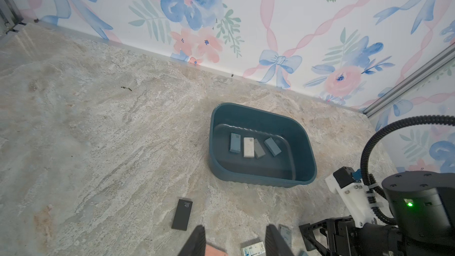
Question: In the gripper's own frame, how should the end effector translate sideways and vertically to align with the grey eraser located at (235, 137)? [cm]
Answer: Left: 0.2 centimeters and down: 9.9 centimeters.

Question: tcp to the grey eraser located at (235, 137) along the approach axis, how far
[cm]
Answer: 29.5 centimeters.

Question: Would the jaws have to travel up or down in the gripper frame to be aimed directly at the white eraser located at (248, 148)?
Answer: Down.

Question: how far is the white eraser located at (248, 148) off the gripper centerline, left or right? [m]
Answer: Right: 0.029 meters.

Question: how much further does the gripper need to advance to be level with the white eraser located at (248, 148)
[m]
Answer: 0.279 meters.

